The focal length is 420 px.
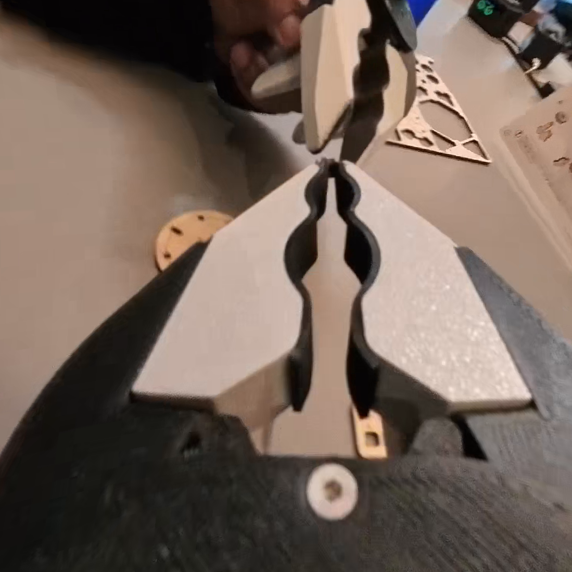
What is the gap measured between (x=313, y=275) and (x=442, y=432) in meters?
0.181

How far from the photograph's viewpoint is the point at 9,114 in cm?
22.9

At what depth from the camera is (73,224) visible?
21.1cm

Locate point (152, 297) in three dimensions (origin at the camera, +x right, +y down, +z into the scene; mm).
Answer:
(-25, 0, 87)

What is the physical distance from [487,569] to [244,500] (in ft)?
0.089

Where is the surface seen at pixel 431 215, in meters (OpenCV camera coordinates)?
(0.110, -0.057, 0.301)

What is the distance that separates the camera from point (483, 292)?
8.1cm

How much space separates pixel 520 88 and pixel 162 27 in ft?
1.607

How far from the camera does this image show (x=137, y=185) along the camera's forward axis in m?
0.233

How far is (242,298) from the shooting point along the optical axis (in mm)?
84

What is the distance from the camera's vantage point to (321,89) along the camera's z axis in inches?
5.80

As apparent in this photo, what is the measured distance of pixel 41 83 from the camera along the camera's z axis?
0.805ft

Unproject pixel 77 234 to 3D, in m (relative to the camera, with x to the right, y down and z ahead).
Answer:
(-0.097, -0.028, 0.209)

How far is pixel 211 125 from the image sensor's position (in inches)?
10.79

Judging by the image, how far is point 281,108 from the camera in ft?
0.797
